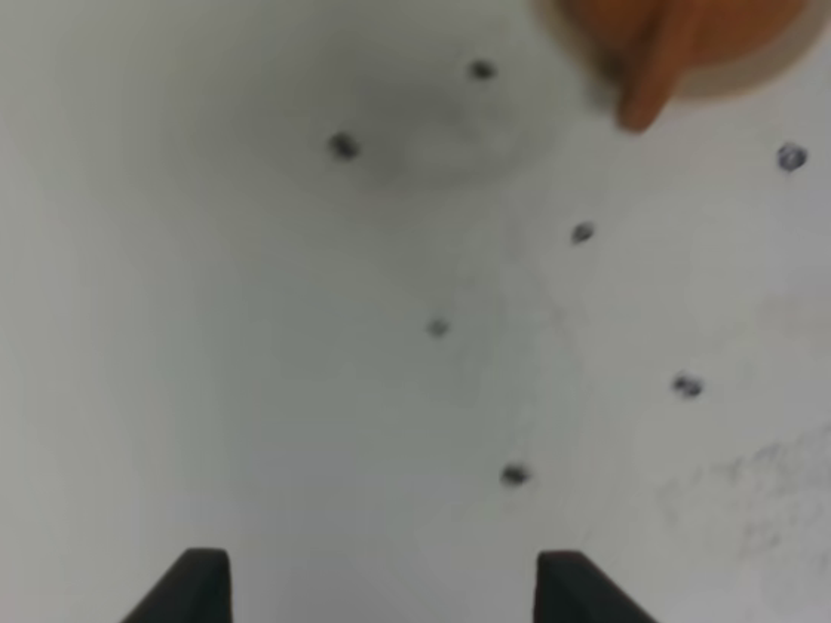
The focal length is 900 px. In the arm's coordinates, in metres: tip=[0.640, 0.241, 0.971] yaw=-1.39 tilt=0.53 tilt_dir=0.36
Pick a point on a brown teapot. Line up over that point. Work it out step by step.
Brown teapot: at (661, 37)
Spot straight below the gripper: (429, 512)
Offset right in the picture ≈ 0.079 m
Offset up in the picture ≈ 0.152 m
Picture right, in the arm's axes = (cos(yaw), sin(yaw)) = (cos(-1.39), sin(-1.39)) = (0.180, -0.984)
Picture up, in the arm's axes = (-sin(yaw), cos(yaw)) = (0.984, 0.180)
Move = offset right × picture right + offset up × picture up = 0.079 × (0.180, -0.984) + 0.152 × (0.984, 0.180) = (0.164, -0.050) m
Target = tip + move = (0.640, 0.241) + (0.164, -0.050) = (0.804, 0.191) m
Length of the move = √(0.164² + (-0.050)²) = 0.171 m
Lined up before the move (within 0.02 m)? 0.171 ≥ 0.02, so no
